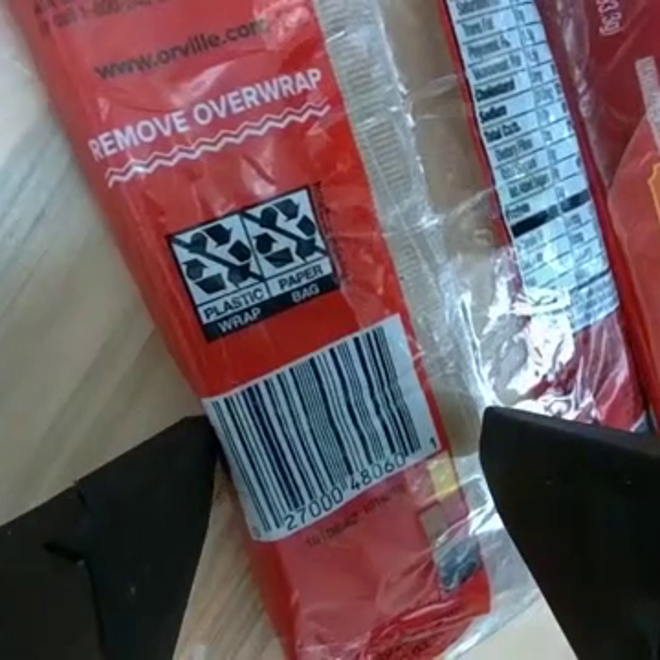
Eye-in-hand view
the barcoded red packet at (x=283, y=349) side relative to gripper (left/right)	Left
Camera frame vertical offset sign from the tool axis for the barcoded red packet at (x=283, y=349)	Up
